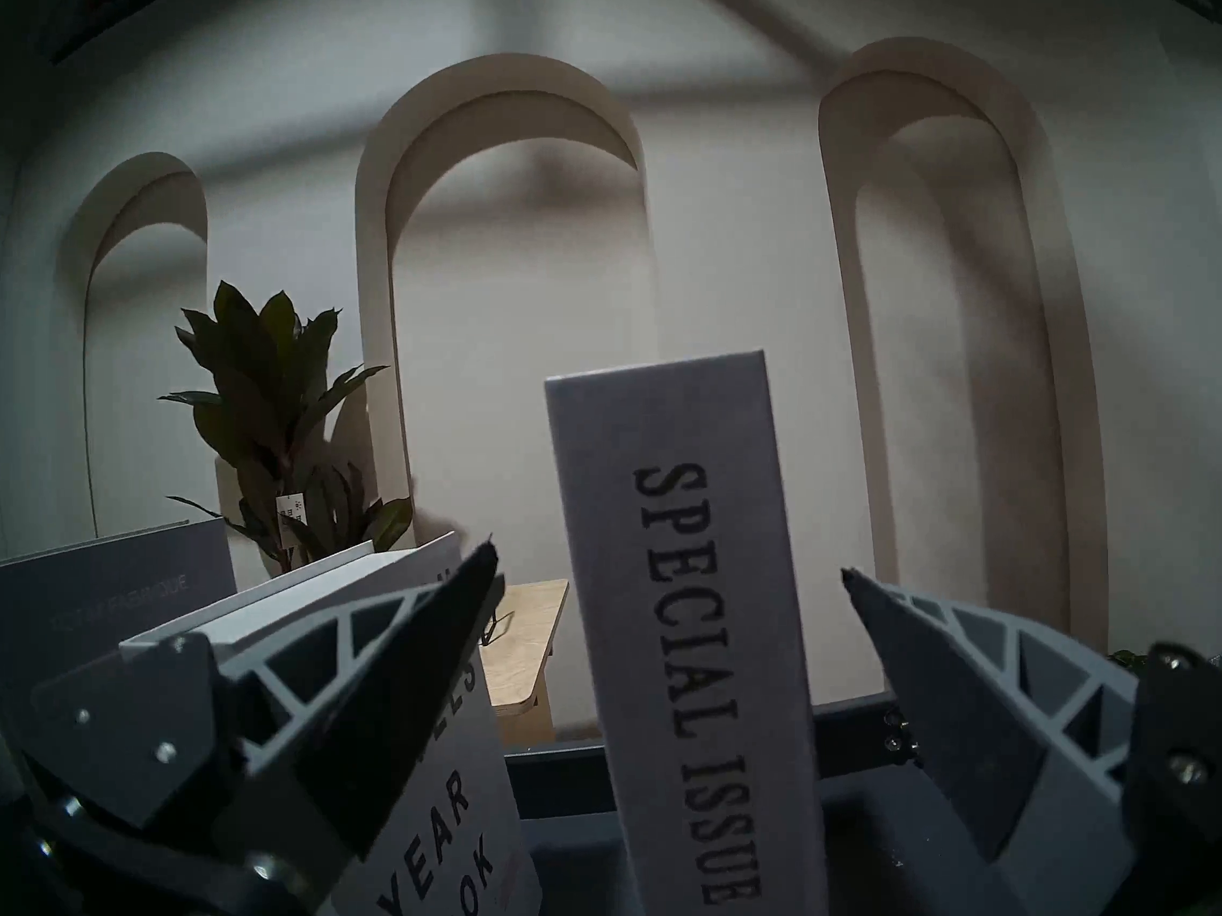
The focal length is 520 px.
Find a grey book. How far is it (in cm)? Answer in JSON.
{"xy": [666, 453], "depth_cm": 9.3}
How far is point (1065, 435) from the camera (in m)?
1.59
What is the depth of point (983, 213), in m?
1.62
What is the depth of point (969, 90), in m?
1.57
